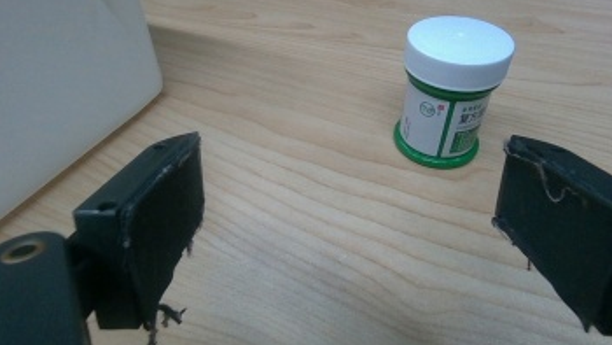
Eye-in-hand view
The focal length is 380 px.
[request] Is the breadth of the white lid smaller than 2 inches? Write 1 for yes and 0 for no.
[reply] 1
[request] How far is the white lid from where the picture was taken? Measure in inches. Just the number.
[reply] 5.7
